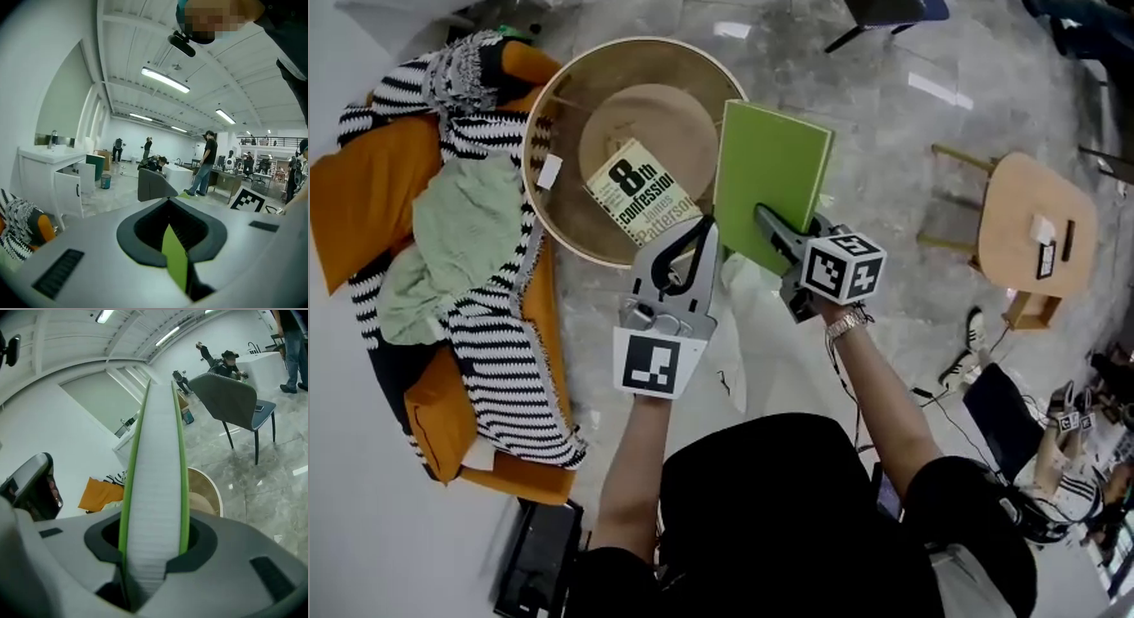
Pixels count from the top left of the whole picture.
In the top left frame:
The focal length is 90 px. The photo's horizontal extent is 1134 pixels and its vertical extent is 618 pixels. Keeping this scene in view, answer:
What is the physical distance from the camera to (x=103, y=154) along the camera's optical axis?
2.998 metres

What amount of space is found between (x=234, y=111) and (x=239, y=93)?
132.0cm

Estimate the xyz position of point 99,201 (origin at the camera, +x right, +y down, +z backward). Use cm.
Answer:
(-93.6, 79.8, -133.8)

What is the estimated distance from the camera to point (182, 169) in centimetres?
264.6

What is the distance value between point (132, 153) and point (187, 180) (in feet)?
10.351

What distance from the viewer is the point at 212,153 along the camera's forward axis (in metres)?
1.800

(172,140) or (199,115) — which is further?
(172,140)

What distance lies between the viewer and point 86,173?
116.8 centimetres

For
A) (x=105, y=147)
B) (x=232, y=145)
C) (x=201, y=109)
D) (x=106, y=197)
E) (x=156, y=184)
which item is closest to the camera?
(x=156, y=184)

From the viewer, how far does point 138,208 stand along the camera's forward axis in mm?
76

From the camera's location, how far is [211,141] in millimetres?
1813

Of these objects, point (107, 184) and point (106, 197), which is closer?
point (106, 197)

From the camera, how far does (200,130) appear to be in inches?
172.04

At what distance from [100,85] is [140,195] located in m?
3.147

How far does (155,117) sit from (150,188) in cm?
419.0

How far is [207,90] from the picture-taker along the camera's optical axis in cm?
187.7

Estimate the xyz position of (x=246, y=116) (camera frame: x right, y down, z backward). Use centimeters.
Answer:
(333.5, -140.7, -213.3)
